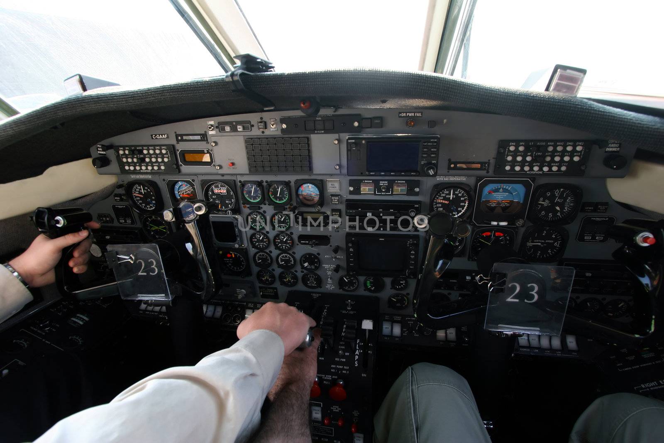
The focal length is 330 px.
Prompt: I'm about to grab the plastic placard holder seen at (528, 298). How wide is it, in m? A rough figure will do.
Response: Edge to edge, the plastic placard holder seen at (528, 298) spans 0.11 metres.

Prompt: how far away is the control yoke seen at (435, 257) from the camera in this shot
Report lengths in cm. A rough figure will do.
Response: Measured from the camera, the control yoke seen at (435, 257) is 52 centimetres away.

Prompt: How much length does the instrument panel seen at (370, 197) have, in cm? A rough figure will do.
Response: From one end to the other, the instrument panel seen at (370, 197) is roughly 109 centimetres.

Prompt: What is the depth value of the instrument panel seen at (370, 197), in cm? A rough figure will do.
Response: In this image, the depth of the instrument panel seen at (370, 197) is roughly 69 centimetres.

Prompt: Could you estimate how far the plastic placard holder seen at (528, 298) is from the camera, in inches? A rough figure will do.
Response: Along the camera's viewing axis, the plastic placard holder seen at (528, 298) is 19 inches out.

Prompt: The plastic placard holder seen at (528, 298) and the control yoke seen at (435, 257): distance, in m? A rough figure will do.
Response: The distance from the plastic placard holder seen at (528, 298) to the control yoke seen at (435, 257) is 0.14 metres.

